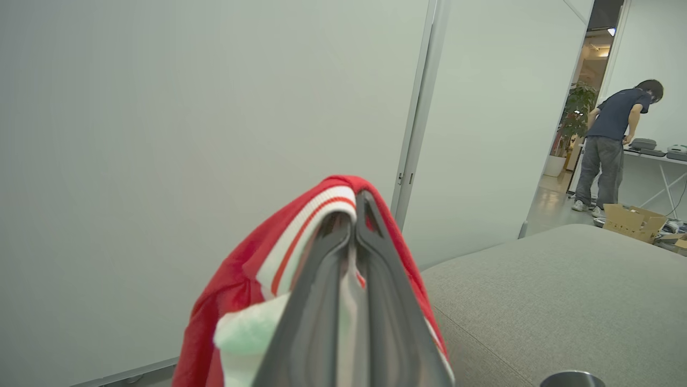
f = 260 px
In this photo, of the person at 611,140 and the cardboard box at 630,220, the one closer to the camera is the cardboard box.
In this image, the depth of pixel 430,131 is roughly 796 millimeters.
The 3D distance between pixel 533,133 and the person at 611,140 comes to 1859 millimeters.
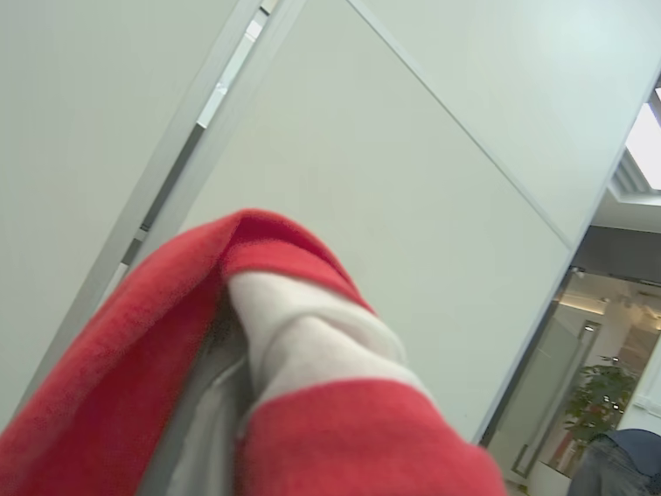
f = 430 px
In this photo, of the person at 636,484 and pixel 189,109, the one closer to the camera is pixel 189,109.
In this image, the depth of pixel 102,249 is roughly 547 millimeters.
The 3D distance between pixel 102,249 and the person at 636,484 comes to 2558 millimeters.
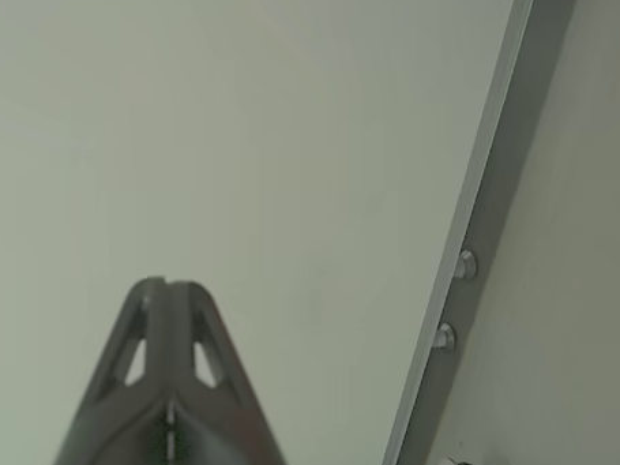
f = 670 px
In this photo, of pixel 303,221 and pixel 12,228, the one closer to the camera is pixel 12,228.
In this image, the depth of pixel 104,179 is roughly 638 millimeters.
The 3D distance between pixel 448,374 and pixel 303,221 comes to 342 millimeters.
